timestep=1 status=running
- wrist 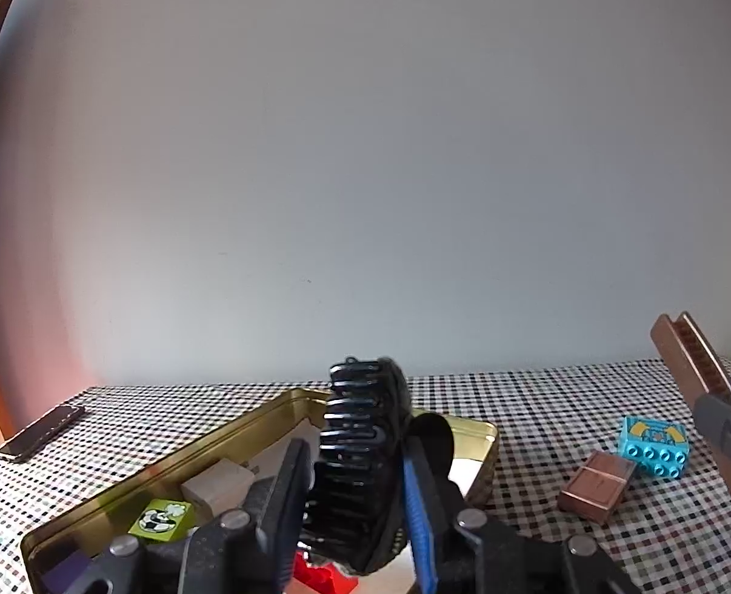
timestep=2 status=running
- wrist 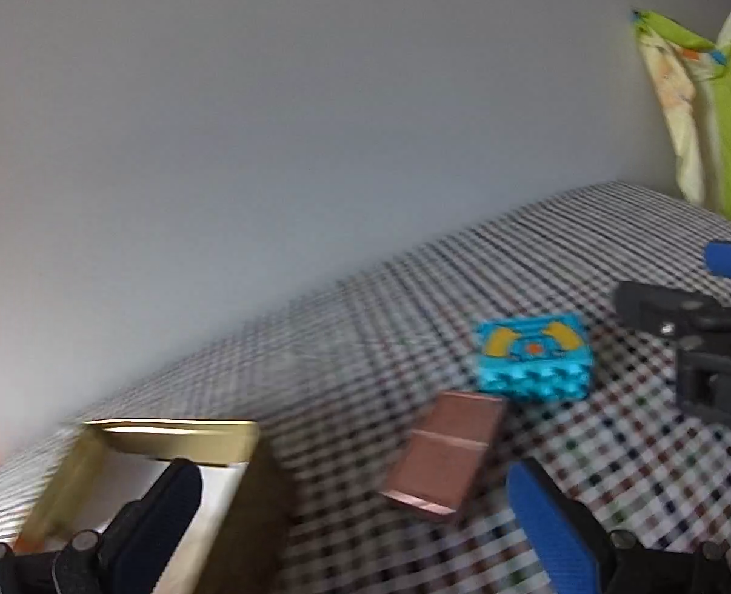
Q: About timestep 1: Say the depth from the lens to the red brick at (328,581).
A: 145 mm
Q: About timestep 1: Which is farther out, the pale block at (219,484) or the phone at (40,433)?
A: the phone
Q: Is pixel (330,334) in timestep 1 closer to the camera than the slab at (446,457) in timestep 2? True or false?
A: false
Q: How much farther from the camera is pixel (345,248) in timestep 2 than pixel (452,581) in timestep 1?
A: 355 mm
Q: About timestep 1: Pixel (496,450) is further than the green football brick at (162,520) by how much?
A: 56 mm
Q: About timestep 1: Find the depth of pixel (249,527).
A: 67 mm
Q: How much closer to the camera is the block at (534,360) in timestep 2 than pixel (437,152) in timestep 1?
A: 270 mm
